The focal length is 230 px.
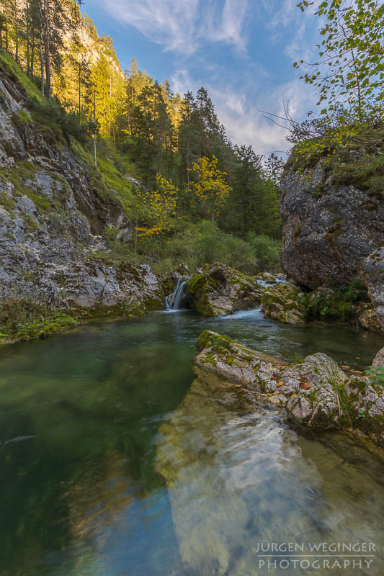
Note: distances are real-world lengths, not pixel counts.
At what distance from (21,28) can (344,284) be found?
105 ft

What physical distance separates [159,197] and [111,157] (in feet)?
39.5

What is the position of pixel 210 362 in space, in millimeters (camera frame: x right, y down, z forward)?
(393, 1627, 5086)

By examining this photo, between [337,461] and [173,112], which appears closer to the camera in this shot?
[337,461]

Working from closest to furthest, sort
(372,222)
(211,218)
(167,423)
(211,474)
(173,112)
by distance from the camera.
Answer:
(211,474) < (167,423) < (372,222) < (211,218) < (173,112)

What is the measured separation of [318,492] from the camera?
2.21m

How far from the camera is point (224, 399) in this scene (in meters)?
3.90

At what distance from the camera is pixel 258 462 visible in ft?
8.63

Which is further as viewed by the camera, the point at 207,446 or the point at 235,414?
the point at 235,414

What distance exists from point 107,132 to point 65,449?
36.5 m

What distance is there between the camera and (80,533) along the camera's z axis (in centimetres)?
197

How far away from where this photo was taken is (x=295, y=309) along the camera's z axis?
934 centimetres

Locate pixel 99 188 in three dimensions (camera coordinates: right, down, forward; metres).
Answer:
(-6.93, -7.45, 17.39)

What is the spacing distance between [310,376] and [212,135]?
3280 cm

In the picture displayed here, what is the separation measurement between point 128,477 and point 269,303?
8.67 meters

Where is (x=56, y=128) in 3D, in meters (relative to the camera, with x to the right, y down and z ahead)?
(-8.42, -9.92, 14.49)

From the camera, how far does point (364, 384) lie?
3219 millimetres

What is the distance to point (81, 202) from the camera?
15.1 m

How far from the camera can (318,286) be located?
9.72m

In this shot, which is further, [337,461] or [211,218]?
[211,218]

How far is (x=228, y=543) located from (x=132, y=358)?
4479 millimetres

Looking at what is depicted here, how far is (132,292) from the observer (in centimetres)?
1179

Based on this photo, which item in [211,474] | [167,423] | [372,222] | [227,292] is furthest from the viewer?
[227,292]
